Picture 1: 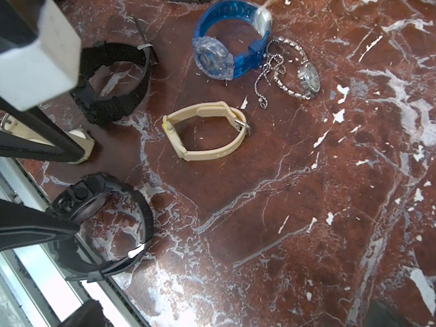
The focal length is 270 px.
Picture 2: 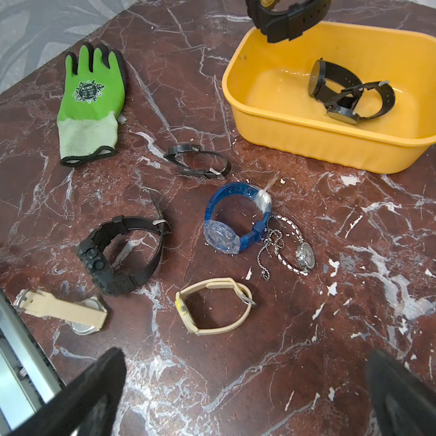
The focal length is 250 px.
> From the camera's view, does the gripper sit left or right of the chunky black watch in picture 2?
Left
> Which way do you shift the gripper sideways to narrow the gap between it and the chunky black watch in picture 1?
Left
